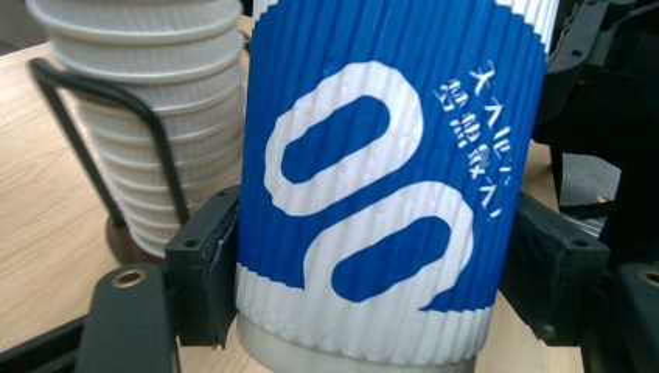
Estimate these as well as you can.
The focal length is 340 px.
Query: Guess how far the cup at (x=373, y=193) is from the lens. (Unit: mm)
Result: approximately 57 millimetres
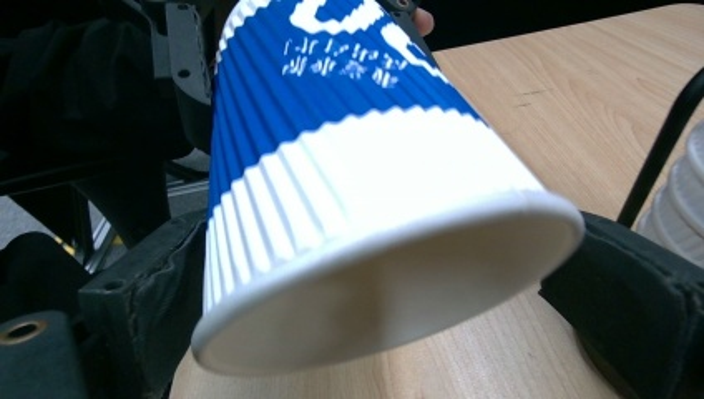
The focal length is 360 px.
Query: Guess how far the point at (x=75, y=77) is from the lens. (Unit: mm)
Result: approximately 292 millimetres
